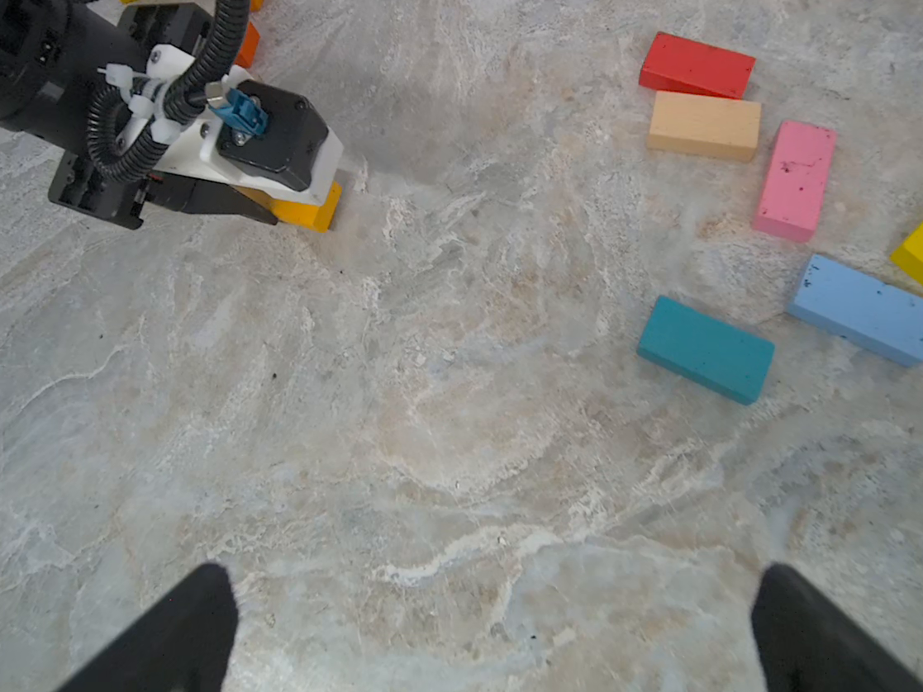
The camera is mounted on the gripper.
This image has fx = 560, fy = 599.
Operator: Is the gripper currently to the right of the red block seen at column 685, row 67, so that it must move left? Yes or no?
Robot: No
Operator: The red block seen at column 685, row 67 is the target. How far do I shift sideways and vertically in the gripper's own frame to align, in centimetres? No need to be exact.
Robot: Right: 11 cm, then up: 4 cm
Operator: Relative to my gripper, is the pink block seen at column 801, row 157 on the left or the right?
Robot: Right
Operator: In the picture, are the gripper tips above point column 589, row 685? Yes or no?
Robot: Yes
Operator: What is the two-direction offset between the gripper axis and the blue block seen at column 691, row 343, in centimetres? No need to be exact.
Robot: Right: 9 cm, then down: 6 cm
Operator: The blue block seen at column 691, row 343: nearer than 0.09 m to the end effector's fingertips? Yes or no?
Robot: No
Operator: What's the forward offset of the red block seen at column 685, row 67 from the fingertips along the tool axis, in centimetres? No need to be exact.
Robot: 29 cm
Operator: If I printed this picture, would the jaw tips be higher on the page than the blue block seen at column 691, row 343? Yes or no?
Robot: No
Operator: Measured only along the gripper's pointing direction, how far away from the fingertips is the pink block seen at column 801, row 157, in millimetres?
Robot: 241 mm
